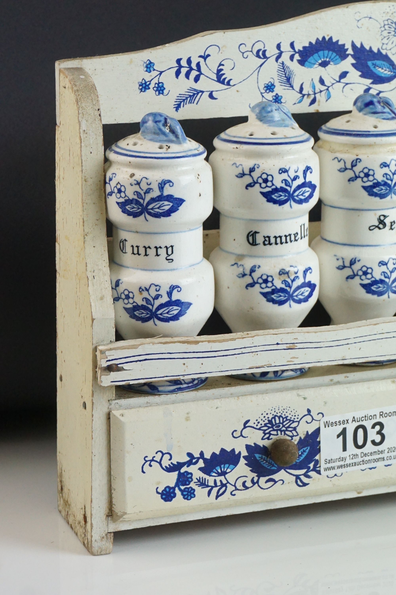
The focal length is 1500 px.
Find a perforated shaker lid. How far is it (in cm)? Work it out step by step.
Pixel: (156, 141)
Opposite edges: (106, 151), (201, 145)
Span in the image = sqrt((201 - 106)^2 + (151 - 145)^2) = 95 px
Physical span: about 3.9 cm
Distance from the camera = focal length * physical span / span in the image = 1500 * 3.9 / 95 = 61.6 cm
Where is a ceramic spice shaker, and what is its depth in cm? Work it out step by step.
Pixel: (264, 222)
Opposite edges: (264, 101), (264, 377)
Span in the image = 377 - 101 = 276 px
Physical span: about 11.6 cm
Distance from the camera = focal length * physical span / span in the image = 1500 * 11.6 / 276 = 63.0 cm
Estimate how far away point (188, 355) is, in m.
0.604
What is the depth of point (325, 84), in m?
0.687
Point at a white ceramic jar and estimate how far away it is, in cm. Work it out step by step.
Pixel: (158, 233)
Opposite edges: (156, 112), (163, 390)
Span in the image = sqrt((163 - 156)^2 + (390 - 112)^2) = 278 px
Physical span: about 11.4 cm
Distance from the camera = focal length * physical span / span in the image = 1500 * 11.4 / 278 = 61.5 cm
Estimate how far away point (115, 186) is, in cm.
60.5
